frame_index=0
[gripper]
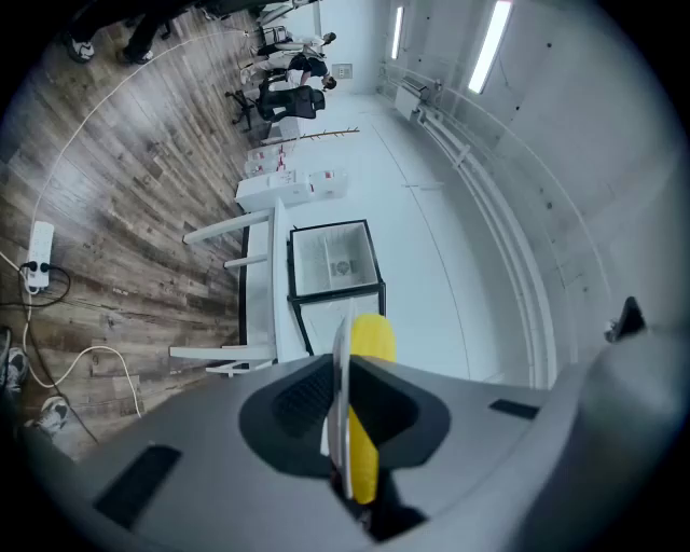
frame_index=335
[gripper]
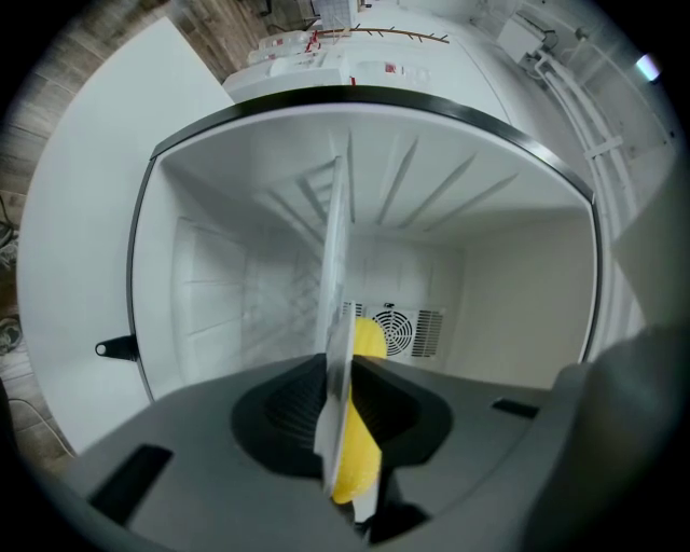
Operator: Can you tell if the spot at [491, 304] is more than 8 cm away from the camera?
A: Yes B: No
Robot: A: Yes
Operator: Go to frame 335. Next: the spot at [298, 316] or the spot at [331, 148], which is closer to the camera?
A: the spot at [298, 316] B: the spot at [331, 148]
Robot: B: the spot at [331, 148]
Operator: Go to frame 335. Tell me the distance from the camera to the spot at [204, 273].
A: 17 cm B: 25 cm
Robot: A: 17 cm
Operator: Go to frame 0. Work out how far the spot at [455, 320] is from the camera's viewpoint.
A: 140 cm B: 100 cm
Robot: A: 140 cm
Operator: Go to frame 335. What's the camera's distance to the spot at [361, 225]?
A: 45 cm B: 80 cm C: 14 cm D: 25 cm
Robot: D: 25 cm
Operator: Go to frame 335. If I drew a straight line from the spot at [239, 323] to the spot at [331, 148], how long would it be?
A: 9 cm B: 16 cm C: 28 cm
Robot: C: 28 cm
